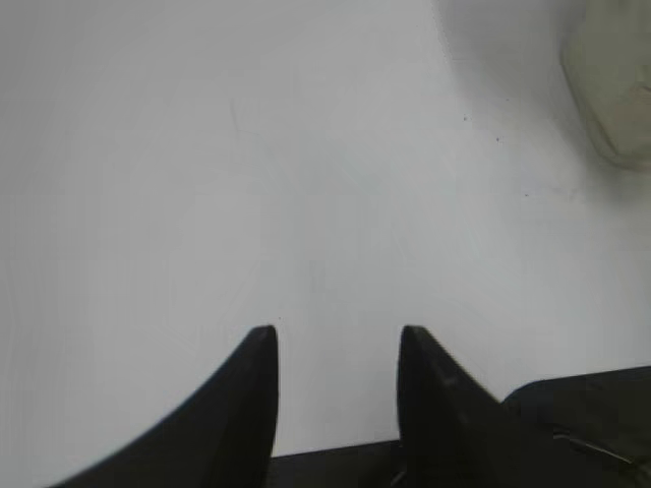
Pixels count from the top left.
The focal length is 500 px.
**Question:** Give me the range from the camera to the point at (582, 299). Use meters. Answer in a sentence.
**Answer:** Along the camera's viewing axis, the point at (582, 299) is 0.360 meters out.

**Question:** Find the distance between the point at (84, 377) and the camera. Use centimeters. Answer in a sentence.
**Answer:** The camera is separated from the point at (84, 377) by 34.4 centimeters.

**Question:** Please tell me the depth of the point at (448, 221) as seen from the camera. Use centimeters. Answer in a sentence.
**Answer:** From the viewpoint of this photo, the point at (448, 221) is 38.0 centimeters away.

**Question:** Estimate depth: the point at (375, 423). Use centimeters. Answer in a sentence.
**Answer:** Relative to the camera, the point at (375, 423) sits at a depth of 33.3 centimeters.

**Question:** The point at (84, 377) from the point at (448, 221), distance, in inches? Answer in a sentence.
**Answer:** The point at (84, 377) and the point at (448, 221) are 11.1 inches apart.

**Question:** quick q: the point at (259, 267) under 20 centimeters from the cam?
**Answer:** no

